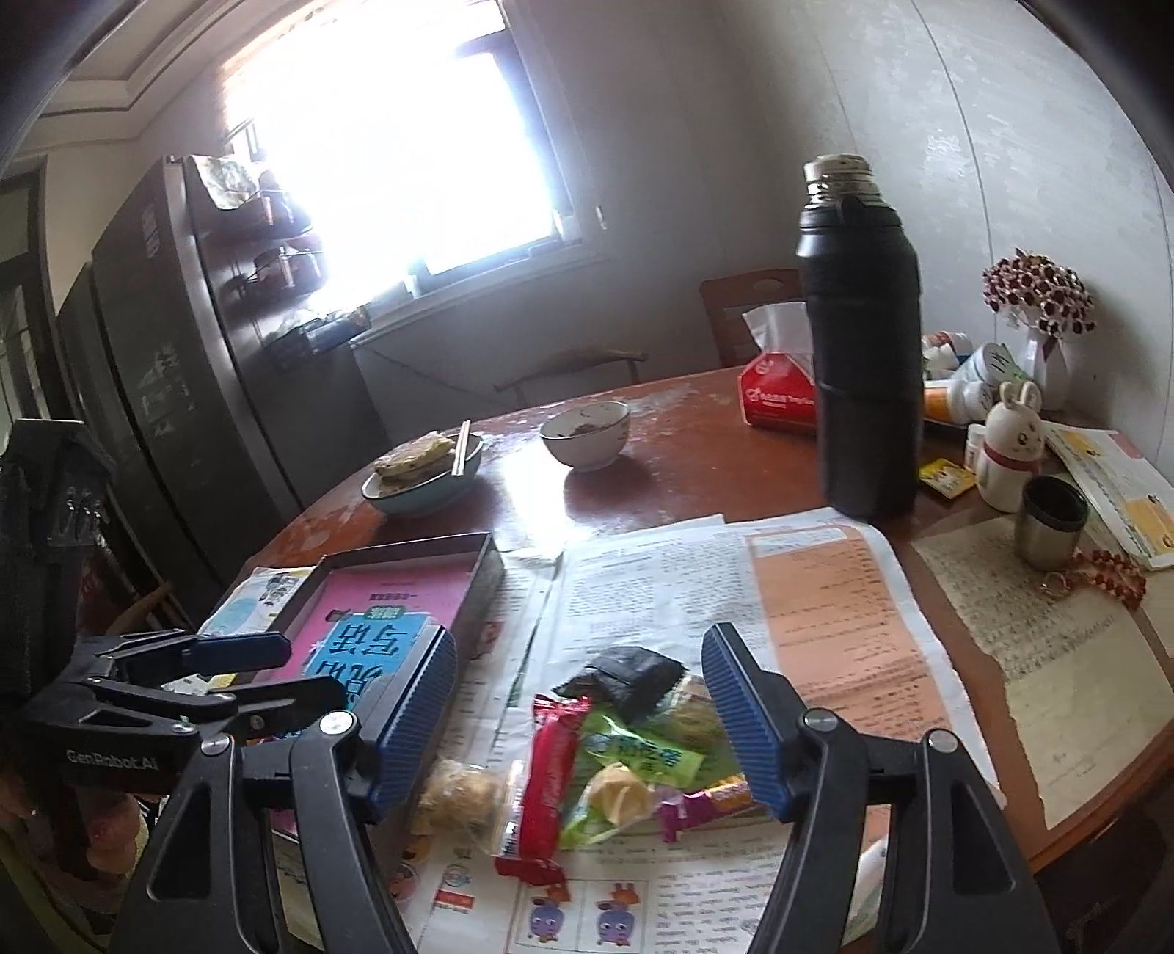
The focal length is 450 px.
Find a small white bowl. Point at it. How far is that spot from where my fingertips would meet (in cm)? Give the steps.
Where the fingertips would meet: at (586, 637), depth ~ 12.9 cm
Small white bowl: at (580, 455), depth ~ 52.5 cm
Forward = object depth - fingertip depth = 52.5 - 12.9 = 39.6 cm
Right of the fingertips ~ -0.3 cm
Down from the fingertips ~ -10.4 cm
Straight-line distance = sqrt(forward**2 + right**2 + down**2) = sqrt(39.6**2 + (-0.3)**2 + (-10.4)**2) = 40.9 cm
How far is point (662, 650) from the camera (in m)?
0.290
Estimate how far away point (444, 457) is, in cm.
57.5
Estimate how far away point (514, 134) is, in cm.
108.5
